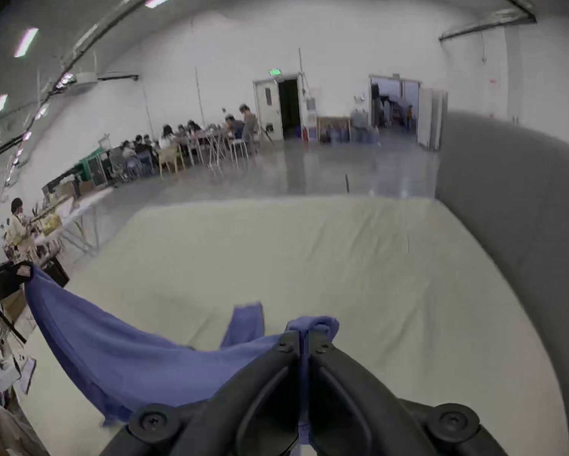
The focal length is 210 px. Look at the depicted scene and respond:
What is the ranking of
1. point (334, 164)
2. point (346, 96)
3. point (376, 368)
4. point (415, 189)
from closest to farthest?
point (376, 368), point (415, 189), point (334, 164), point (346, 96)

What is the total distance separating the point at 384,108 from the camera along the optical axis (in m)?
6.047

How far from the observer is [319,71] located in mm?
5365

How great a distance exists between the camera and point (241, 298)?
57.9 centimetres

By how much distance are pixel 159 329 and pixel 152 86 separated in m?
9.210

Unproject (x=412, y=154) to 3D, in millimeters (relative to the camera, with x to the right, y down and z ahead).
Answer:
(3132, -1916, 4495)

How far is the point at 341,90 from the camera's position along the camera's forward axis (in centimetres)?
558.0

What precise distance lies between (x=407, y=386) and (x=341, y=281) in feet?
1.118

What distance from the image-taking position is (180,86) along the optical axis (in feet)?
19.712

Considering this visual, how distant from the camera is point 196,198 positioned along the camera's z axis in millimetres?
2958

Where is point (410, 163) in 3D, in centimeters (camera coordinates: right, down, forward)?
(250.5, -135.4, 370.9)

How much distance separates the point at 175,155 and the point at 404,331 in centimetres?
564.3

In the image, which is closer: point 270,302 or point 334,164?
point 270,302

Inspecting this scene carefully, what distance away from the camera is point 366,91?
5.436 m

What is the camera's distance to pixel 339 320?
47.6cm

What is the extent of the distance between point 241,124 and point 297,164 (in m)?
2.036

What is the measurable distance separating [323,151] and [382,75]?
346.5cm

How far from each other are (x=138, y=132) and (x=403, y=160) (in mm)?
9438

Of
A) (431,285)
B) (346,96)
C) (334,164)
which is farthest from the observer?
(346,96)

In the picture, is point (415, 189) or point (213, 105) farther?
point (213, 105)

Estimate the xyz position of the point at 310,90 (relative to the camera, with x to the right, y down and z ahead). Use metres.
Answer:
(0.729, -4.289, 5.746)

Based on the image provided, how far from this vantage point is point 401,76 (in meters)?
4.892
